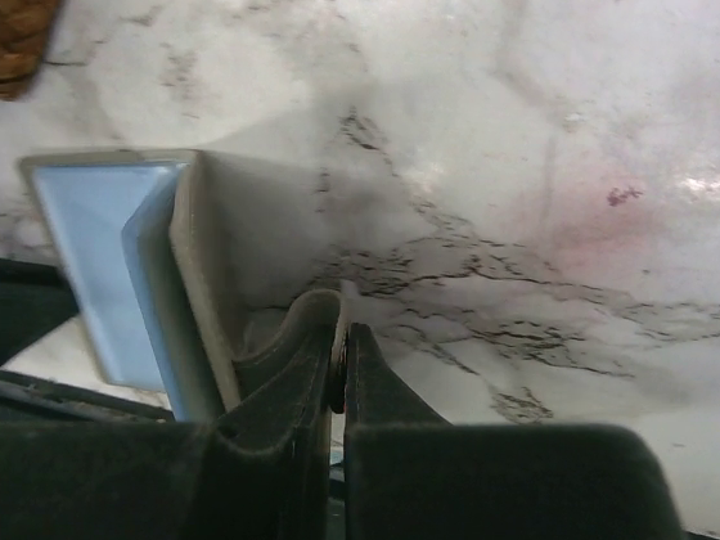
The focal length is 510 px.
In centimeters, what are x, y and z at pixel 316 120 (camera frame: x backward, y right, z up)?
(-14.4, -1.2, 4.3)

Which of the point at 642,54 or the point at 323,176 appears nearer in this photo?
the point at 642,54

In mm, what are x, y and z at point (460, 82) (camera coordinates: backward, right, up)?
(-125, 25, 46)

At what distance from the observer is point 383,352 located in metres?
0.170

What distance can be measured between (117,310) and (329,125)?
118mm

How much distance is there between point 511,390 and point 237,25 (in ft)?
0.442

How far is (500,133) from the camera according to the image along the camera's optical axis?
12.6 cm

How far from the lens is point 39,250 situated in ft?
0.712

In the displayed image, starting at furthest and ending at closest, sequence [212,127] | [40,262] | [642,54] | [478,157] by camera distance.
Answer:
[40,262] → [212,127] → [478,157] → [642,54]

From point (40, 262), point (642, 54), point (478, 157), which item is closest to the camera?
point (642, 54)

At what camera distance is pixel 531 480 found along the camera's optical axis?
3.1 centimetres

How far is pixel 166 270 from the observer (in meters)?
0.159

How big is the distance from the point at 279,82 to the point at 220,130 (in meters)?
0.027

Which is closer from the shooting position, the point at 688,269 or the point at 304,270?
the point at 688,269

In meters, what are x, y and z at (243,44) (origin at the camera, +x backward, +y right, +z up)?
(-0.142, -0.033, 0.064)

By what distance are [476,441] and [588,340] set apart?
122mm

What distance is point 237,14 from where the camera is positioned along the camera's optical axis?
0.139 meters

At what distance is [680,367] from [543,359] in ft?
0.116

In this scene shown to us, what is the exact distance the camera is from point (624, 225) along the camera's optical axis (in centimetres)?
12.4

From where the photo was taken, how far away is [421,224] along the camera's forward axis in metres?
0.145

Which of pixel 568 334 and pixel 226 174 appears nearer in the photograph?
pixel 568 334

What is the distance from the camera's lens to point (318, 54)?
13.5 cm

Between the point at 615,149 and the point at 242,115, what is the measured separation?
103mm
